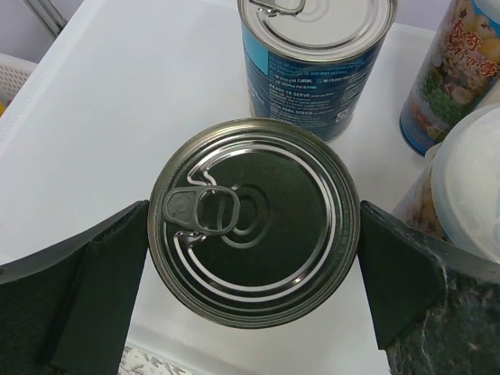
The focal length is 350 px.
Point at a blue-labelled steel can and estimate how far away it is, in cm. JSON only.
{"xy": [318, 2], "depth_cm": 19.4}
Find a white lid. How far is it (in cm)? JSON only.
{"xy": [486, 166], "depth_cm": 11.2}
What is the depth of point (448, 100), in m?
0.205
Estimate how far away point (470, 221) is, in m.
0.109
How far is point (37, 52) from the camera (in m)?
0.743
